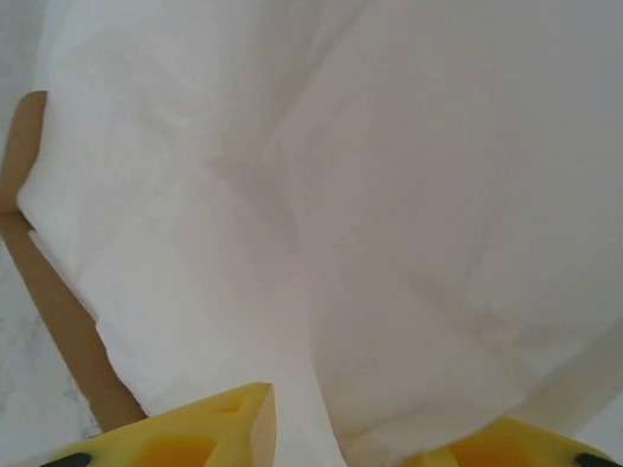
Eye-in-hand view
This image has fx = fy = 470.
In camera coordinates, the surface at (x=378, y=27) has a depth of 10.0 cm.
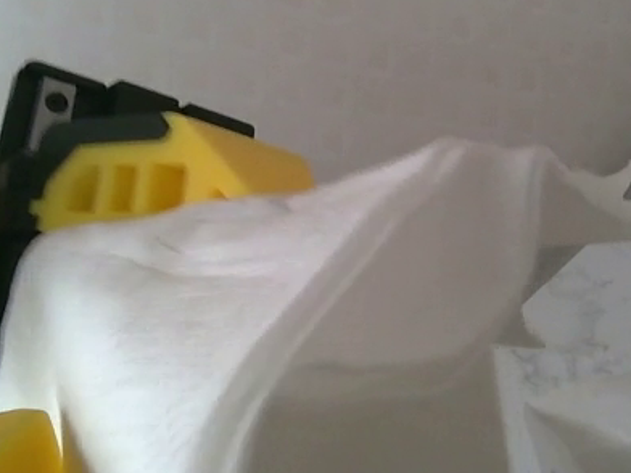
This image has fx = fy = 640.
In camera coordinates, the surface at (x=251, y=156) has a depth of 12.5 cm.
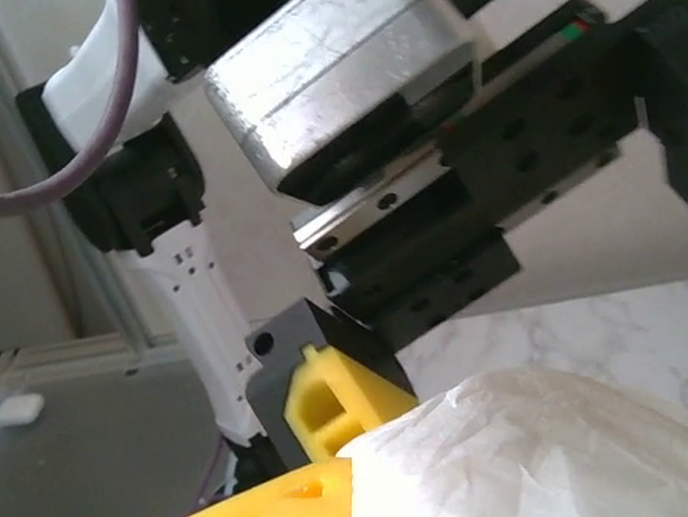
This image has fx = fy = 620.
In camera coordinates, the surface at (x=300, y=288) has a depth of 87.7 cm.
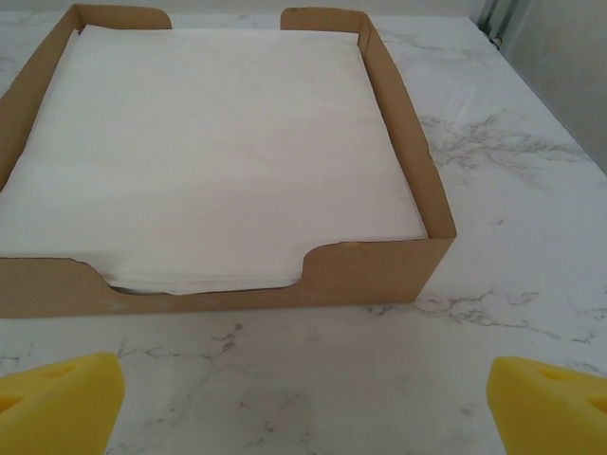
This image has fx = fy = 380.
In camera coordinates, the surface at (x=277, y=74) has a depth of 24.2 cm.
